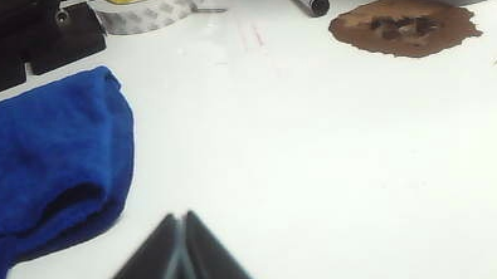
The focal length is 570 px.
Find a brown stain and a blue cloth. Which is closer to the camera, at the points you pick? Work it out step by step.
Brown stain: at (400, 25), depth: about 42.6 cm
Blue cloth: at (45, 153), depth: about 36.3 cm
Comparison: 36.3 < 42.6
Closer: blue cloth
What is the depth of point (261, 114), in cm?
38.5
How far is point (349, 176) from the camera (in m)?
0.318
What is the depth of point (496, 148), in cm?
30.4
